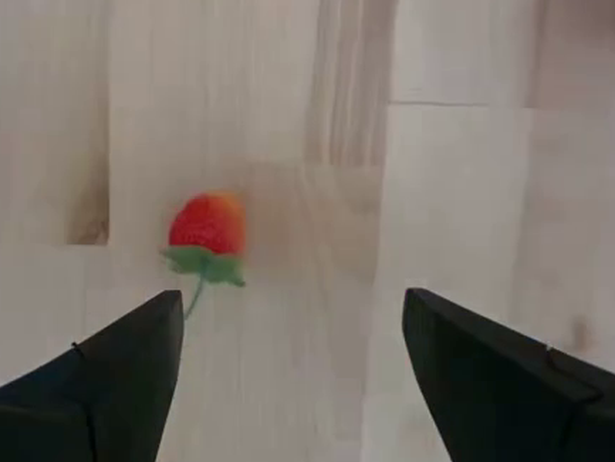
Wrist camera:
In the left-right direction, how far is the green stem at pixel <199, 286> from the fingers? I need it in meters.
left 0.03 meters
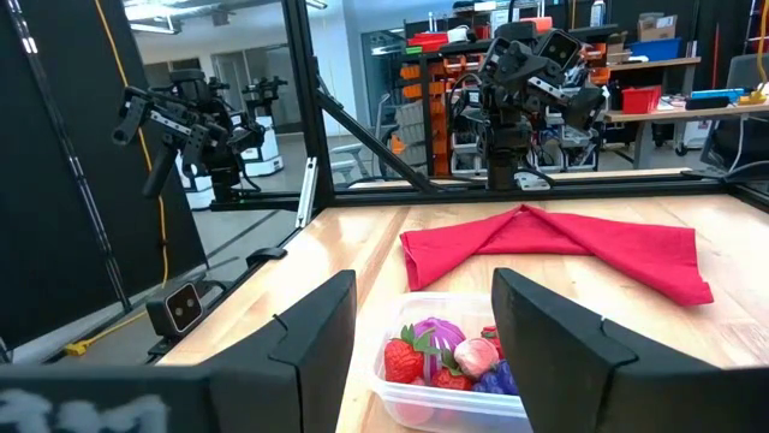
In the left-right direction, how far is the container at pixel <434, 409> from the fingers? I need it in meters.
right 0.02 meters
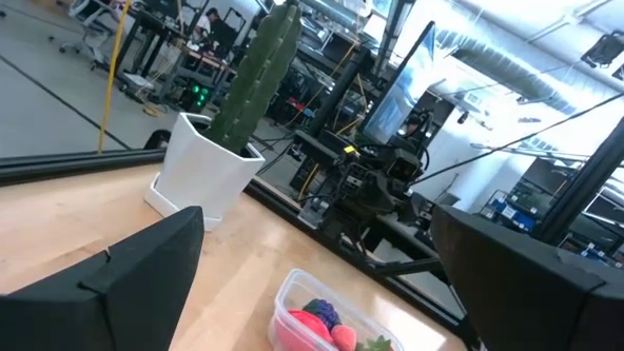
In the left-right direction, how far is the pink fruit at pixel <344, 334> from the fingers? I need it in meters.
right 0.05 meters
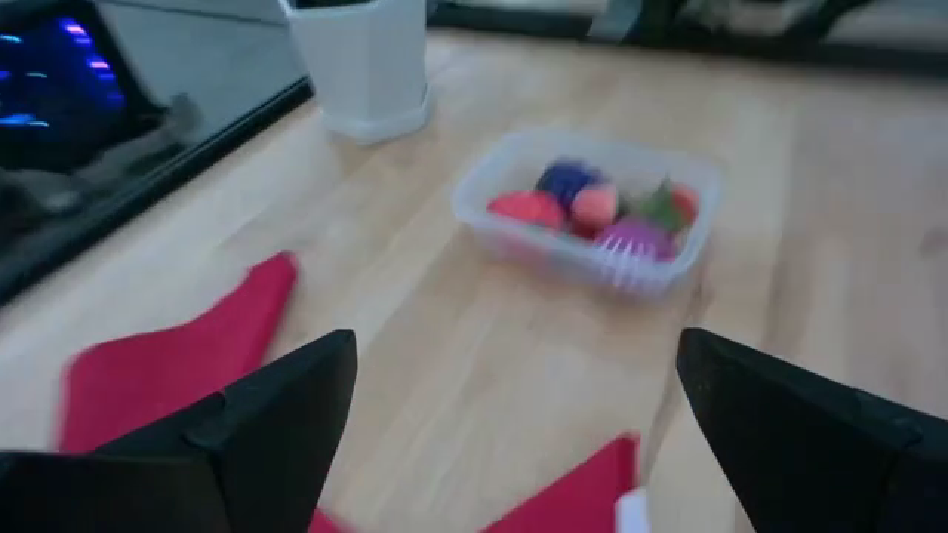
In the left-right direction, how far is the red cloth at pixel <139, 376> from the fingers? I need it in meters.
left 0.23 meters
